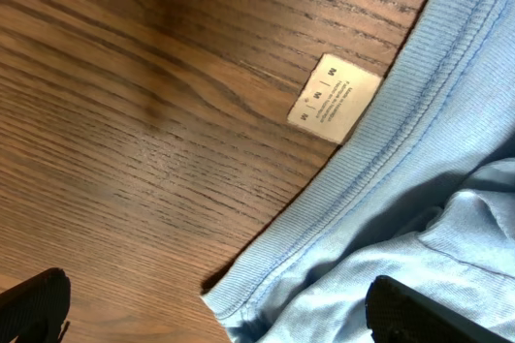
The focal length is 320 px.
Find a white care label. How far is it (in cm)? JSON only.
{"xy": [338, 92], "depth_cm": 10.8}
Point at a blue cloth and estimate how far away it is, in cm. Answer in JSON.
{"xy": [409, 212], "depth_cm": 13.3}
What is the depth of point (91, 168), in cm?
13.4
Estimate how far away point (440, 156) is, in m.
0.118
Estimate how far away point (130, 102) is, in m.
0.116
